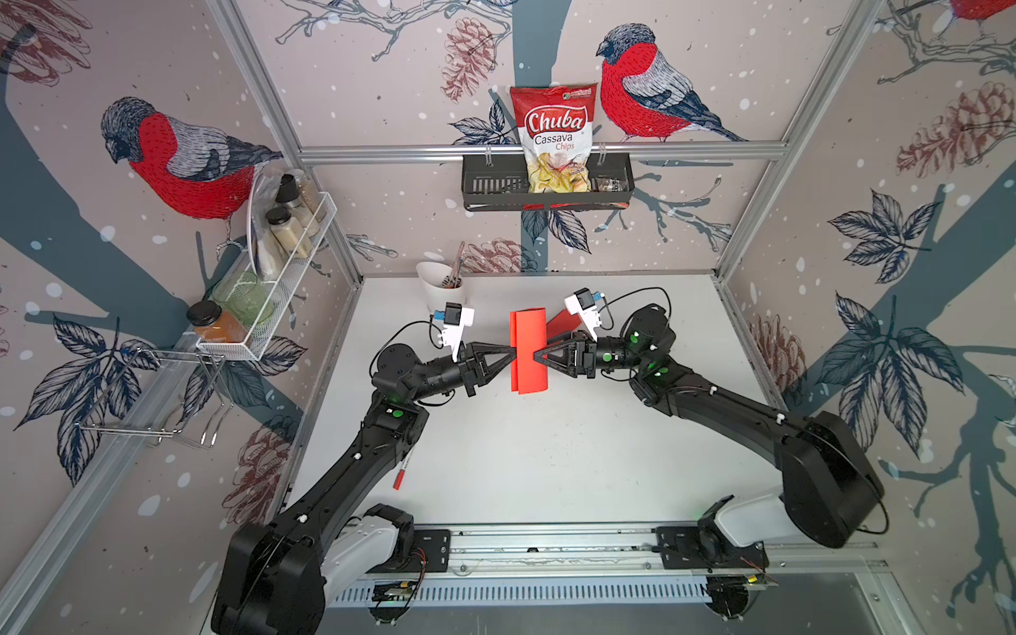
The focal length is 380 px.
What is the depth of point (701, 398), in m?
0.57
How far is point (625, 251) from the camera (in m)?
1.24
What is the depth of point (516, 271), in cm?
127.5
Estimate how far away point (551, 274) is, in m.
1.28
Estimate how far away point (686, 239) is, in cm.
121.8
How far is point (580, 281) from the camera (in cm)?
125.6
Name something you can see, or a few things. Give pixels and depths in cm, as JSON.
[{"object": "wooden utensil in cup", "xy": [450, 281], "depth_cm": 111.1}]
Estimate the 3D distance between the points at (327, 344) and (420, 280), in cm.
38.0
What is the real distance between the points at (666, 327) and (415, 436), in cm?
43.1
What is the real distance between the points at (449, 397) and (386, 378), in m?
0.14
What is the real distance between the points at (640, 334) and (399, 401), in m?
0.39
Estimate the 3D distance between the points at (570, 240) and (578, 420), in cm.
56.2
